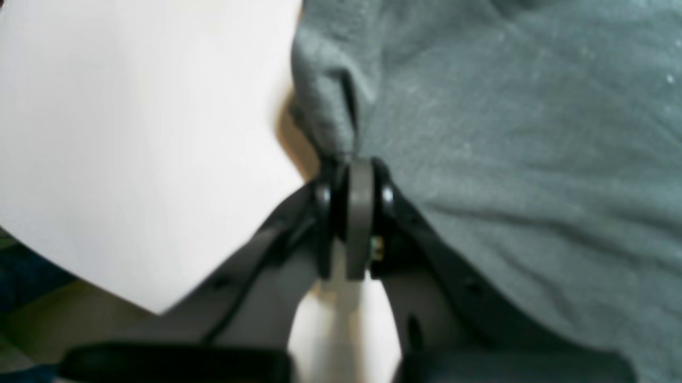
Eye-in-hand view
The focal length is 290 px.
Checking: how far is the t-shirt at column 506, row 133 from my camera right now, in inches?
5.5 in
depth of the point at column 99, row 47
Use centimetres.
11.7 cm
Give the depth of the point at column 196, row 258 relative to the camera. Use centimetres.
12.4 cm
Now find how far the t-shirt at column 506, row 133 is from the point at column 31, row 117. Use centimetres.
21.0 cm
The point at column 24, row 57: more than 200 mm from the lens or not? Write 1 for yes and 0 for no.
0
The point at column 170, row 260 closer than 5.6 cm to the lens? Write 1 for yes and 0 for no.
0
